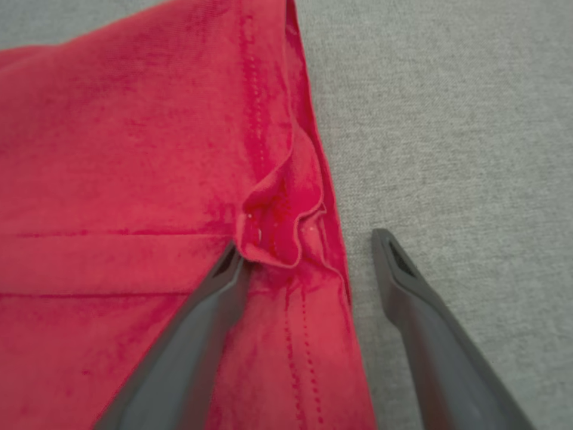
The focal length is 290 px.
Of the surface at (310, 395) and the surface at (559, 68), the lower depth value goes to the surface at (310, 395).
Of the surface at (444, 60) and the surface at (524, 180), the lower depth value goes to the surface at (524, 180).
Of the surface at (108, 17) and the surface at (458, 168), the lower depth value goes to the surface at (458, 168).
In this image, the depth of the surface at (357, 320) is roughly 88 mm.
The vector from the surface at (444, 60) to the surface at (458, 168) has a length of 58 mm.
The distance separating the surface at (524, 180) and the surface at (310, 395) is roughly 104 mm.
